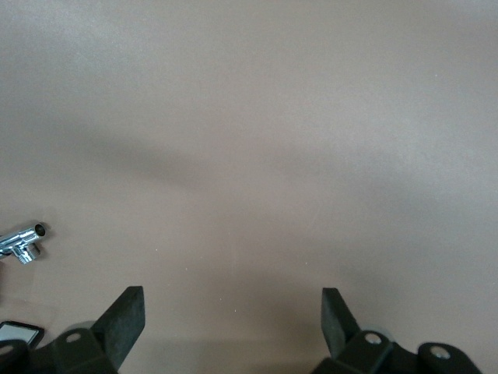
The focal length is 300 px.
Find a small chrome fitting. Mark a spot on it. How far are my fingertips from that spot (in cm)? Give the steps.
Where the fingertips would meet: at (232, 304), depth ≈ 16.4 cm
Small chrome fitting: at (23, 242), depth ≈ 32.6 cm
Forward = object depth - fingertip depth = 32.6 - 16.4 = 16.2 cm
Right of the fingertips ≈ -23.8 cm
Down from the fingertips ≈ -0.5 cm
Straight-line distance = sqrt(forward^2 + right^2 + down^2) = sqrt(16.2^2 + (-23.8)^2 + (-0.5)^2) = 28.8 cm
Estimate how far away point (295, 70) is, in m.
0.308
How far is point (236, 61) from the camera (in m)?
0.302
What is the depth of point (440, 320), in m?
0.411
